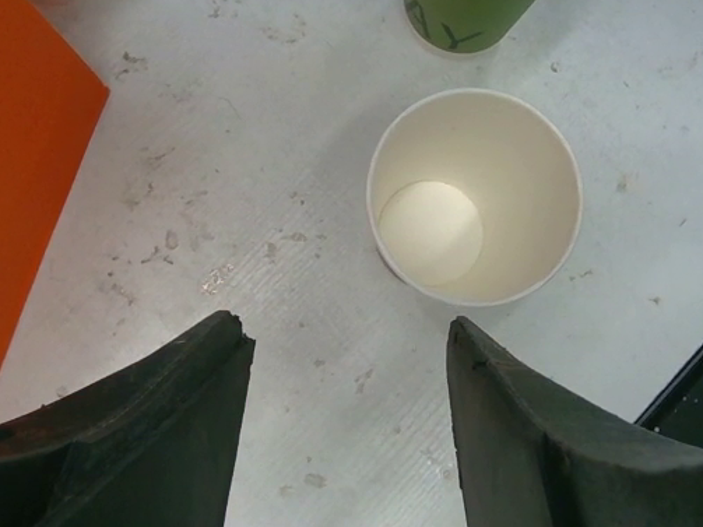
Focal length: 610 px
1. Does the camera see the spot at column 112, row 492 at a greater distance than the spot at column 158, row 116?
no
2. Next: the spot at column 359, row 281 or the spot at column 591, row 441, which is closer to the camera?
spot at column 591, row 441
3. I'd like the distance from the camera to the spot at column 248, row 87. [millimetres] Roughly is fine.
351
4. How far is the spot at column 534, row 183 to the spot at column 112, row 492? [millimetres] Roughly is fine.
241
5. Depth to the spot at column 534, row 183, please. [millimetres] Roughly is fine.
276
